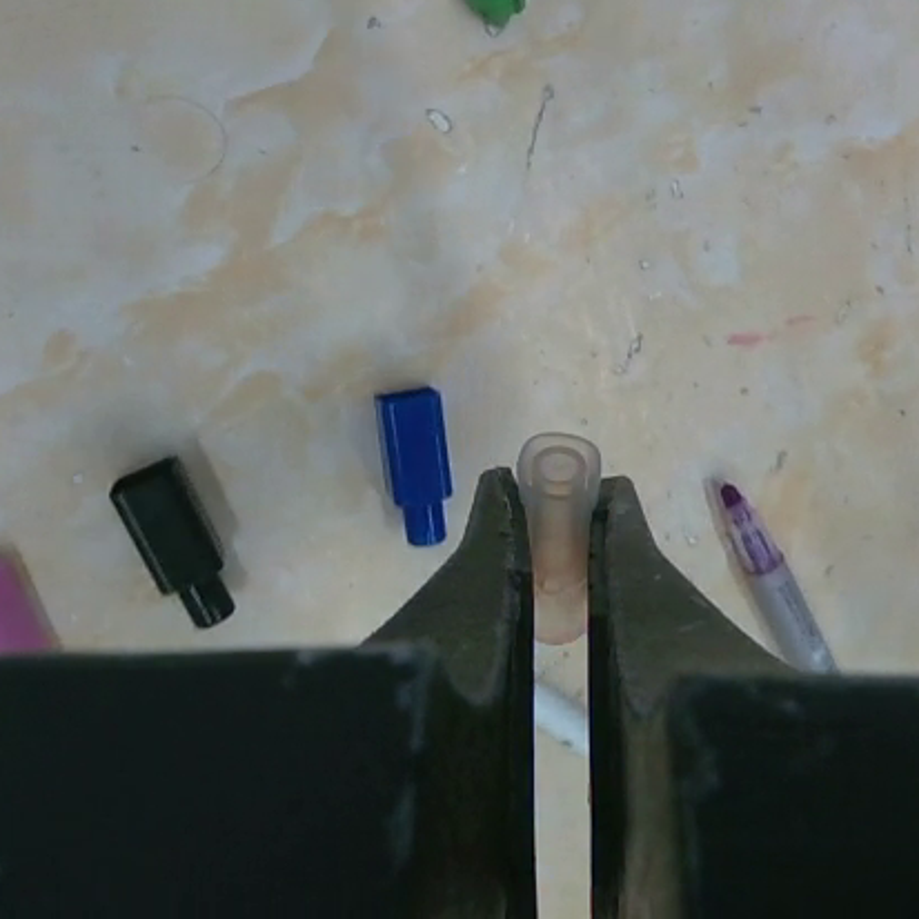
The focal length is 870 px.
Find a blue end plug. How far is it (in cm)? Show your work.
Position in the image: (412, 419)
Endpoints: (407, 389), (427, 544)
Size in pixels = √((427 − 407)² + (544 − 389)²) = 156 px
Physical size ≈ 3.4 cm
Depth = focal length × physical size / size in pixels = 870 × 3.4 / 156 = 19.0 cm
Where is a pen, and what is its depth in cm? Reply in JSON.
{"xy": [779, 597], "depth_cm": 23.1}
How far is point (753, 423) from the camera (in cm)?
22.5
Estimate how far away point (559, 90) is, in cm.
19.2
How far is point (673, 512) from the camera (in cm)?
22.1
